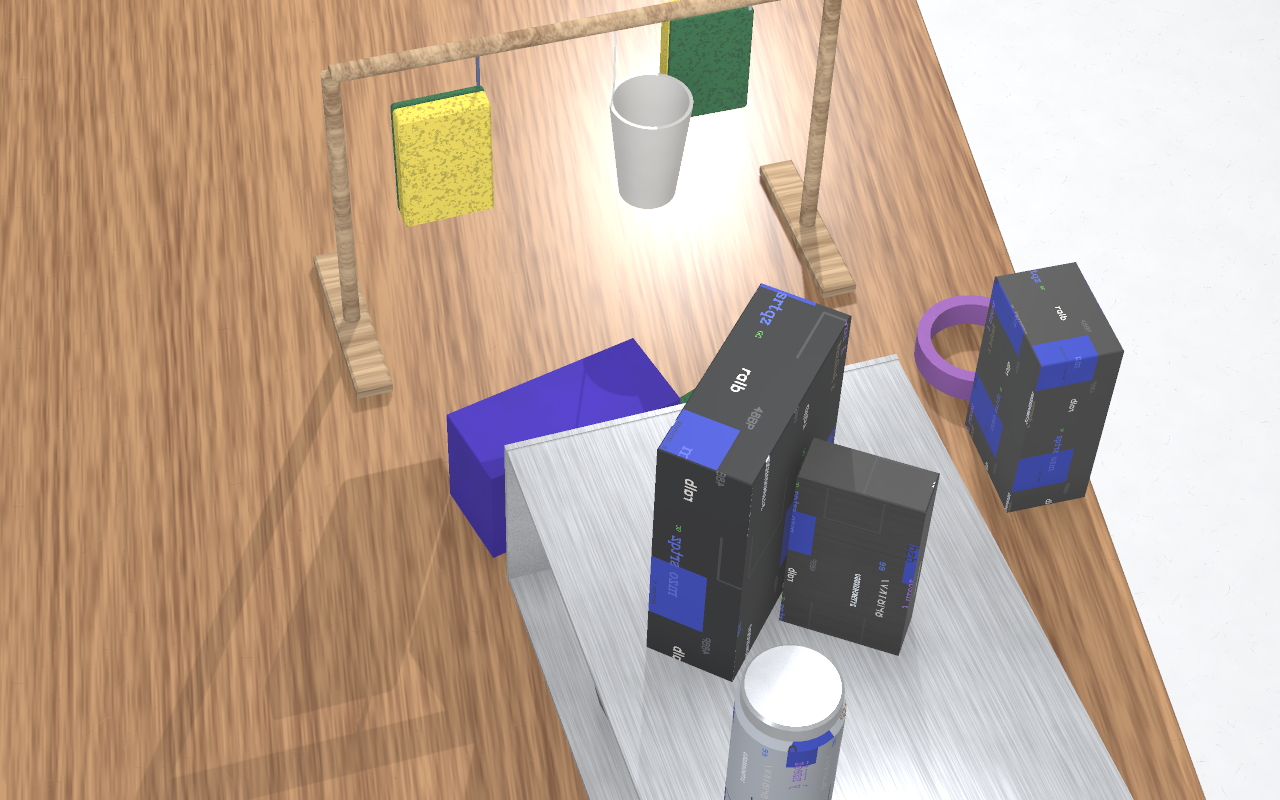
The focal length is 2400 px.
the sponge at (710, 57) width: 0.07 metres
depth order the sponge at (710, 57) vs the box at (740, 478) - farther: the sponge
